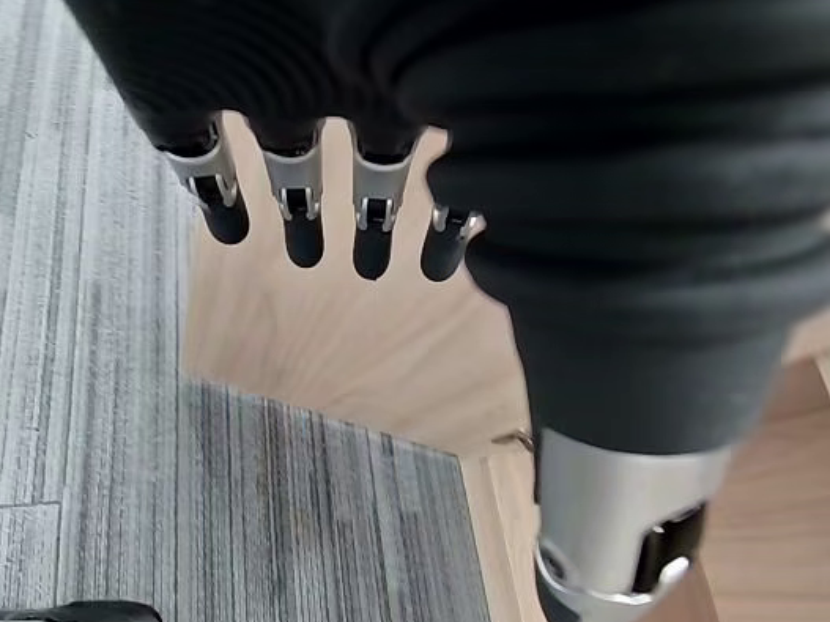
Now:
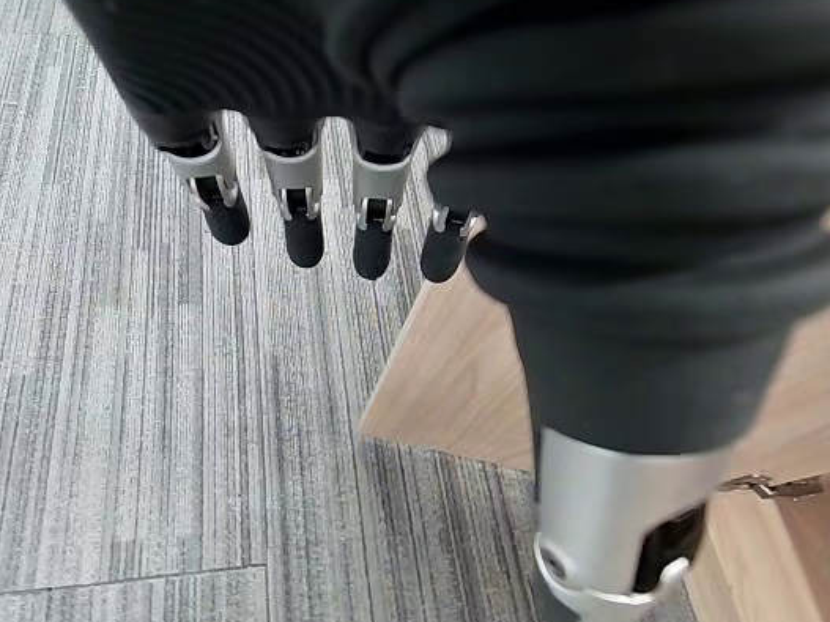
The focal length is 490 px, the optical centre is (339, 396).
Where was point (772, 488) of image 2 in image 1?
hidden
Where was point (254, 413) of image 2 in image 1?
[64, 343]
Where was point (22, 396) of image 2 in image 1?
out of view
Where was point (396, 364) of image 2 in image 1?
[196, 291]
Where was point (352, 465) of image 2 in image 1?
[173, 406]
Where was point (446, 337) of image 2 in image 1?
[237, 263]
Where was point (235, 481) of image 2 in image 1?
[33, 413]
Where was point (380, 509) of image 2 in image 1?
[199, 451]
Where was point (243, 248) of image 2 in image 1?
[73, 162]
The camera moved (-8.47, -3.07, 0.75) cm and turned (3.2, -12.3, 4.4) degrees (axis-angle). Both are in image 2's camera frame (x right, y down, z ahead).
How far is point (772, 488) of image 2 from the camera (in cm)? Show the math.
Match in image 1: hidden, so can't triangulate
Depth by eye ≈ 50.6 cm
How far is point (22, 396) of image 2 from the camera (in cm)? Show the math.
Match in image 1: out of view, so can't triangulate
Depth by eye ≈ 61.0 cm
